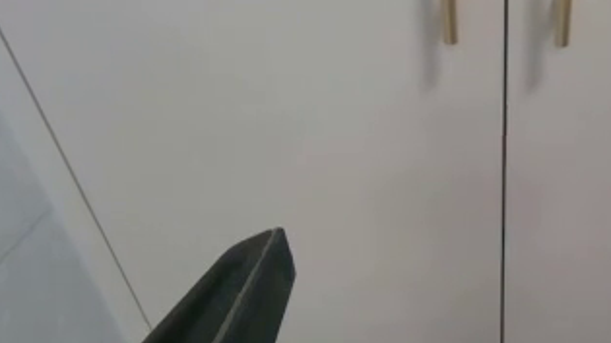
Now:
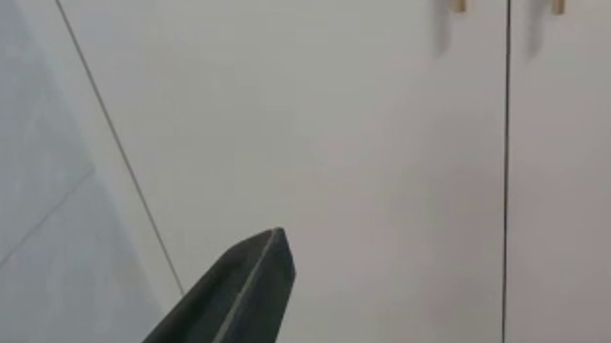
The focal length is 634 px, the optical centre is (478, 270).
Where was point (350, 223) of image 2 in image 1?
[332, 267]
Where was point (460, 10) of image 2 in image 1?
[451, 40]
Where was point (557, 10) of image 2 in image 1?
[561, 41]
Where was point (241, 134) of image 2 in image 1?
[210, 173]
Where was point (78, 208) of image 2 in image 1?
[31, 255]
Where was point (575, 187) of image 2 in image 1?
[579, 228]
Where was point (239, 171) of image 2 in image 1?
[209, 212]
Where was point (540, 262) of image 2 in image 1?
[541, 306]
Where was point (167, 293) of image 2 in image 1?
[137, 338]
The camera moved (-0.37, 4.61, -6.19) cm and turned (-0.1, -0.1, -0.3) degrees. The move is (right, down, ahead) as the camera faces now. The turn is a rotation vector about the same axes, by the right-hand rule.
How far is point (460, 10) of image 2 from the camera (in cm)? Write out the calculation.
Match in image 1: (451, 40)
Lens distortion: small
Without the rotation = (451, 40) rotated by (0.1, 0.1, 0.3) degrees = (453, 39)
Shift in y = 39 - 10 = 29 px
Pixels from centre = 39 - 270 = -231 px
Depth = (focal length * move down - pixels from centre * move ahead) / shift = (634 * 4.61 - (-231) * (-6.19)) / 29 = (2922.74 - 1429.89) / 29 = 1492.85 / 29 = 51.5 cm
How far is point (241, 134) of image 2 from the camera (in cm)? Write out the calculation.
Match in image 1: (210, 173)
Lens distortion: small
Without the rotation = (210, 173) rotated by (0.1, 0.1, 0.3) degrees = (212, 171)
Shift in y = 171 - 134 = 37 px
Pixels from centre = 171 - 270 = -99 px
Depth = (focal length * move down - pixels from centre * move ahead) / shift = (634 * 4.61 - (-99) * (-6.19)) / 37 = (2922.74 - 612.81) / 37 = 2309.93 / 37 = 62.4 cm
